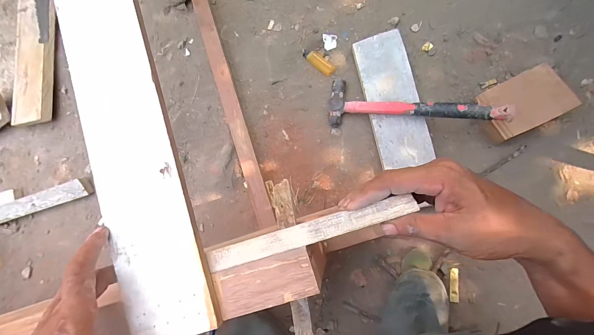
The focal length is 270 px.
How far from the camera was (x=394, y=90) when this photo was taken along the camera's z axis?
20.99 inches

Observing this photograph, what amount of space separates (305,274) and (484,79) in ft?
1.77

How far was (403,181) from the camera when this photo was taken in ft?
0.77

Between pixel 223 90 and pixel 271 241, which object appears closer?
pixel 271 241

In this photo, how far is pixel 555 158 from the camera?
0.52 m

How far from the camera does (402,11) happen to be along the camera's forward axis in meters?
0.56

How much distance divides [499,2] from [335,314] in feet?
2.29

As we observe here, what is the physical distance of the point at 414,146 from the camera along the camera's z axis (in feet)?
1.69

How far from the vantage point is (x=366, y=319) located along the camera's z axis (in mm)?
525

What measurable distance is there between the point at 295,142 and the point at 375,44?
0.25 meters

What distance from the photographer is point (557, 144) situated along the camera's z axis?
1.692 feet

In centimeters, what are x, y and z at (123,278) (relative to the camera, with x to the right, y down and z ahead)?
(-17.1, 10.9, 27.0)

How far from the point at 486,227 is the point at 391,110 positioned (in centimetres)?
33.8

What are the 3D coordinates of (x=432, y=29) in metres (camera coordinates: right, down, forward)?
(0.278, -0.282, 0.560)

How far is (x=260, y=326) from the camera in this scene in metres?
0.50

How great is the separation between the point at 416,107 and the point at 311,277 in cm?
37.3

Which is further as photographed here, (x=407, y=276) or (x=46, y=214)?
(x=46, y=214)

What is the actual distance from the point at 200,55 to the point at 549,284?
67.7cm

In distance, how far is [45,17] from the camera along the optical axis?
0.30 meters

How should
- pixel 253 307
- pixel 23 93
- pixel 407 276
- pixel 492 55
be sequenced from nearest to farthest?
pixel 253 307, pixel 407 276, pixel 492 55, pixel 23 93

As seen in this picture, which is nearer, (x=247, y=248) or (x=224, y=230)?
(x=247, y=248)

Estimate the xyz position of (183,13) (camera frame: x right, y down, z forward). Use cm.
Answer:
(-26.1, -35.4, 63.0)

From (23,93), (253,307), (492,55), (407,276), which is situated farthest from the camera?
(23,93)
